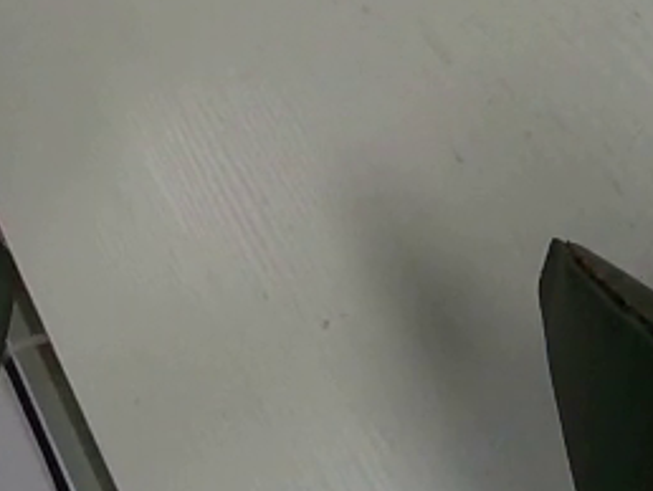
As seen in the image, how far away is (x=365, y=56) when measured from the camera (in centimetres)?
22.5

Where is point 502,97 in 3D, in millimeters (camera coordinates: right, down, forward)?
(35, -30, 199)

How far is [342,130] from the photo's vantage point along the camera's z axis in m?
0.235

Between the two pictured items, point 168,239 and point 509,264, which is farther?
point 168,239

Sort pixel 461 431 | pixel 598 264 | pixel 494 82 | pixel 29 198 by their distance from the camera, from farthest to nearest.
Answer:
pixel 29 198
pixel 461 431
pixel 494 82
pixel 598 264

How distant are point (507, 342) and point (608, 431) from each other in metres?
0.088

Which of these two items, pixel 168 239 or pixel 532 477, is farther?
pixel 168 239

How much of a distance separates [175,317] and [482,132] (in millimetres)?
133

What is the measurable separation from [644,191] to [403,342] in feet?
0.240

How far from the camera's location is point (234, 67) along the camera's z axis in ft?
0.857

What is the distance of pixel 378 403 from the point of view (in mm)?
243

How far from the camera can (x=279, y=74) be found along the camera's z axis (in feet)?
0.813

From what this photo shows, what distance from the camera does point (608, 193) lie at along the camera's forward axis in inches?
7.30

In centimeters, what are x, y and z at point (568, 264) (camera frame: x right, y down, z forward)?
(3.4, 0.2, 14.1)

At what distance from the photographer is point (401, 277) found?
0.752 feet

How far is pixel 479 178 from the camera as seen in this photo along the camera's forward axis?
207 mm

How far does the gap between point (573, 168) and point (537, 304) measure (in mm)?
30

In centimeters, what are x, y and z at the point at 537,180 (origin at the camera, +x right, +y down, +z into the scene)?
(4.2, -1.3, 19.6)

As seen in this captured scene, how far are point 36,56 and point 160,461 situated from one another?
5.68 inches

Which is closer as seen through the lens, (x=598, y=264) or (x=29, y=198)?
(x=598, y=264)

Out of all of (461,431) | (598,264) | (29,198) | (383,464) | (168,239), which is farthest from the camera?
(29,198)

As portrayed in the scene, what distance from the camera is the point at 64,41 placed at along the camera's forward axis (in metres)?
0.326

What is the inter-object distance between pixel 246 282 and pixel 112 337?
0.265ft
